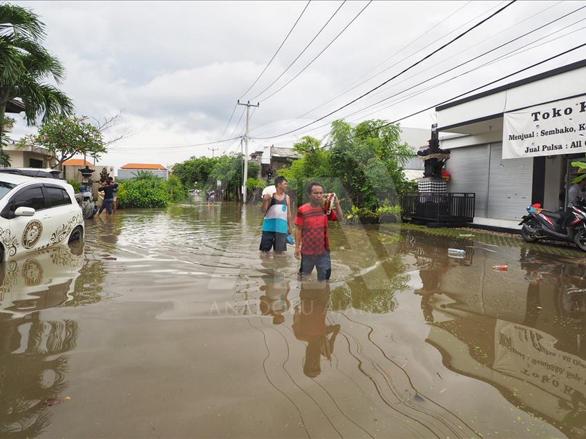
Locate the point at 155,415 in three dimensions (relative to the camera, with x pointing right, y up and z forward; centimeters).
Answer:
(-86, -122, 246)

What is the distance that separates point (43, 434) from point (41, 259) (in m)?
5.08

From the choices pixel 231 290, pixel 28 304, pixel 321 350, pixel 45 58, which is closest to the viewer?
pixel 321 350

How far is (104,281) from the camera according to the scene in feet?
18.0

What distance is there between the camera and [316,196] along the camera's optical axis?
5268 millimetres

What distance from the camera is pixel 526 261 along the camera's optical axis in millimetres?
7985

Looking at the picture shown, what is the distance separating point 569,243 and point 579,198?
1.30 metres

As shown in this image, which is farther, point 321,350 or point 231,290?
point 231,290

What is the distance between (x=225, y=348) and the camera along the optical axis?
3450mm

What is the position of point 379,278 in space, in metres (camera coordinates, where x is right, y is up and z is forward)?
(1.41, -0.96, 6.33)

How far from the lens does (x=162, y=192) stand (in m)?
25.1

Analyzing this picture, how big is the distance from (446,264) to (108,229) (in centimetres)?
943

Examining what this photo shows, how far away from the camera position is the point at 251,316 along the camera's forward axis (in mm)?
4303

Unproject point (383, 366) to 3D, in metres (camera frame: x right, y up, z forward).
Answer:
(0.75, -1.21, 3.22)

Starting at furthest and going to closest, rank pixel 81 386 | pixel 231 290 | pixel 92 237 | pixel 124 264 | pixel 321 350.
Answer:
pixel 92 237
pixel 124 264
pixel 231 290
pixel 321 350
pixel 81 386

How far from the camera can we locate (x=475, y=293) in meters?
5.47

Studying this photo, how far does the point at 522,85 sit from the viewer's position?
11.8 meters

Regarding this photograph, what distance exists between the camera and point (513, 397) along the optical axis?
2772 mm

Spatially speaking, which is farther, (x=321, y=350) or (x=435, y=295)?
(x=435, y=295)

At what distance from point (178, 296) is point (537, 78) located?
1180cm

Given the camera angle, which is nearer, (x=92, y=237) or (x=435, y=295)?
(x=435, y=295)

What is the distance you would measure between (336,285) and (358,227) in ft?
28.9

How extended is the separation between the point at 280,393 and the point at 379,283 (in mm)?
3558
